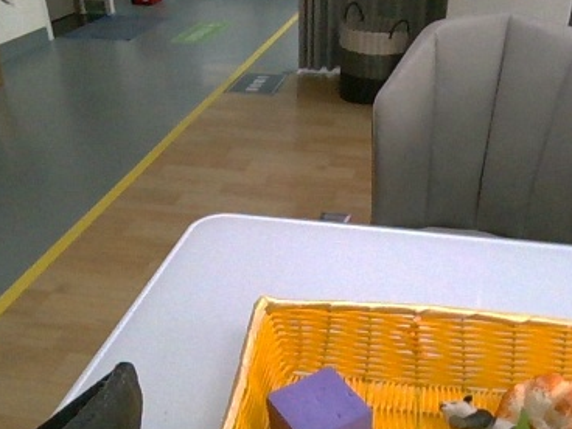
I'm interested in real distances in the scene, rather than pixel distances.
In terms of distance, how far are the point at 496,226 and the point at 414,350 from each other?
2.083ft

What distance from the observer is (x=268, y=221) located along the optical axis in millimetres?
881

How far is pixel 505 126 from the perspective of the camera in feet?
3.427

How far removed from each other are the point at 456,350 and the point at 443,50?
65.1cm

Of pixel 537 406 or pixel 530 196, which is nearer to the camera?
pixel 537 406

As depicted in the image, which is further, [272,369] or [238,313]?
[238,313]

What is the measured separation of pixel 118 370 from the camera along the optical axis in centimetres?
9.6

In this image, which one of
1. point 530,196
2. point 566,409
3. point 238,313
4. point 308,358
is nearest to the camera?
point 566,409

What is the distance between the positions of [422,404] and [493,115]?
66.9 centimetres

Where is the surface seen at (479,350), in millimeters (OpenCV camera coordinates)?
(172, 121, 535)

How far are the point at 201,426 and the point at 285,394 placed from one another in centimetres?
11.3

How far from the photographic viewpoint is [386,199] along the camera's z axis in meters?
1.103

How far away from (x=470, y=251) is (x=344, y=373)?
1.058 ft

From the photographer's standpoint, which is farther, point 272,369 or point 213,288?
point 213,288

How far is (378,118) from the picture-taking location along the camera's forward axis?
1041mm

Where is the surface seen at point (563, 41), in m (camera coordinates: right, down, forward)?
(0.448, -0.279, 0.990)

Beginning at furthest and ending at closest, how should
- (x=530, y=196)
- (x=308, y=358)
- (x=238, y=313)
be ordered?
(x=530, y=196) > (x=238, y=313) > (x=308, y=358)

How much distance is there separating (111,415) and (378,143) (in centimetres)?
99.7

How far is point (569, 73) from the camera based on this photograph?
0.985m

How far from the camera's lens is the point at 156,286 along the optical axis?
74.4 cm

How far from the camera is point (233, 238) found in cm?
84.2

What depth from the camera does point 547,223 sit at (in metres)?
1.040

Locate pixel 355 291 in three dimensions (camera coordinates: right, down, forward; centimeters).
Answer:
(8.1, 9.0, 71.7)
